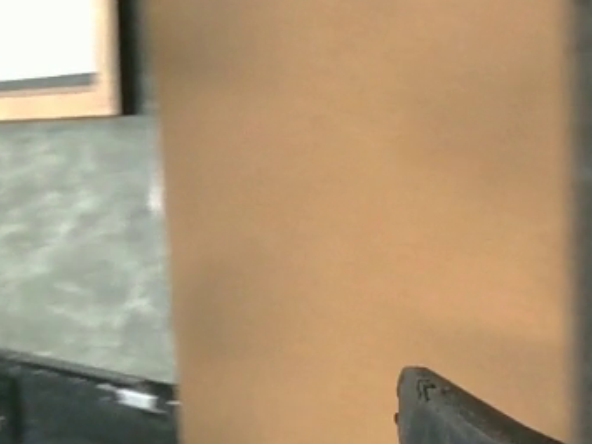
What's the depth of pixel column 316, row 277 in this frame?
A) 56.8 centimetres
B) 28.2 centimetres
B
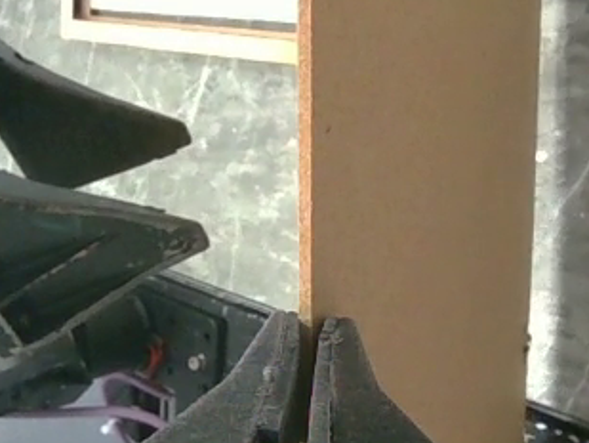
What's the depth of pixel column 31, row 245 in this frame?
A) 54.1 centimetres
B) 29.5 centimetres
B
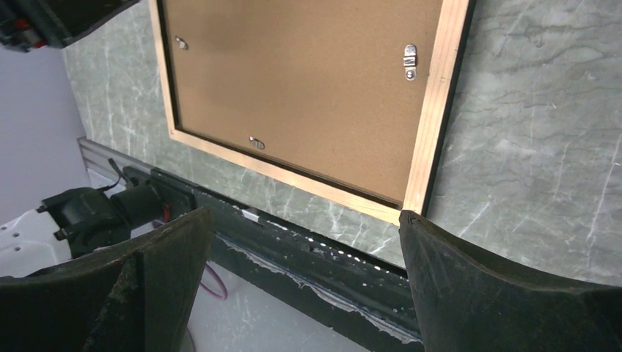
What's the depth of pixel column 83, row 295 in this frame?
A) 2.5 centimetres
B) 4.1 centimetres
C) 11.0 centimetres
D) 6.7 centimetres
D
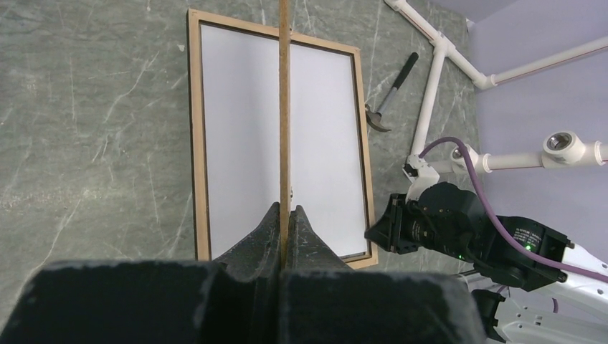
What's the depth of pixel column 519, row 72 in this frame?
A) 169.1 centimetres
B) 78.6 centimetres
B
